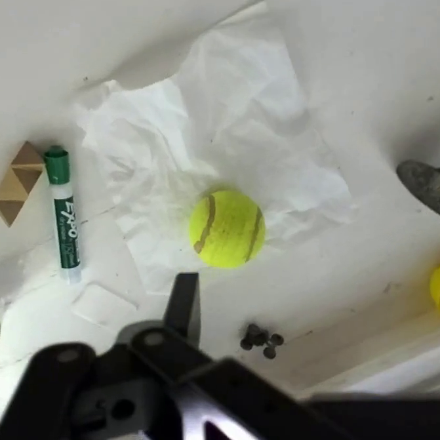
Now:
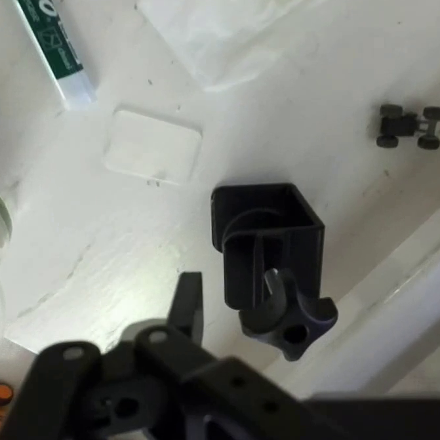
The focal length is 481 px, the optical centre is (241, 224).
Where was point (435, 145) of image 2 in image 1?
[272, 356]
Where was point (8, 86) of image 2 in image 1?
[29, 254]
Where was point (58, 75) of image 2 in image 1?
[63, 266]
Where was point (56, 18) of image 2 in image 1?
[75, 238]
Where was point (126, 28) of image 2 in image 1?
[114, 246]
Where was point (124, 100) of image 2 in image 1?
[97, 280]
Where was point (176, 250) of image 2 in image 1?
hidden
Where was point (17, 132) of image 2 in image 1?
[22, 278]
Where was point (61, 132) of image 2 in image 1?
[50, 285]
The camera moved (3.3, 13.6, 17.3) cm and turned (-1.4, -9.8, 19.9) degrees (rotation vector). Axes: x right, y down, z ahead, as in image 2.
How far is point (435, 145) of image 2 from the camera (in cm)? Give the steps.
Match in image 1: (272, 356)
Lens distortion: small
Without the rotation = (272, 356) rotated by (1.4, 9.8, -19.9) degrees = (397, 315)
Disparity in y = 315 - 145 = 170 px
Pixels from centre = 315 - 224 = 91 px
Depth = (focal length * move down - pixels from centre * move ahead) / disparity = (481 * 13.6 - 91 * 17.3) / 170 = (6541.6 - 1574.3) / 170 = 4967.3 / 170 = 29.2 cm
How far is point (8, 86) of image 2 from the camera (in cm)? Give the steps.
Match in image 1: (29, 254)
Lens distortion: small
Without the rotation = (29, 254) rotated by (1.4, 9.8, -19.9) degrees = (139, 294)
Disparity in y = 294 - 86 = 208 px
Pixels from centre = 294 - 224 = 70 px
Depth = (focal length * move down - pixels from centre * move ahead) / disparity = (481 * 13.6 - 70 * 17.3) / 208 = (6541.6 - 1211) / 208 = 5330.6 / 208 = 25.6 cm
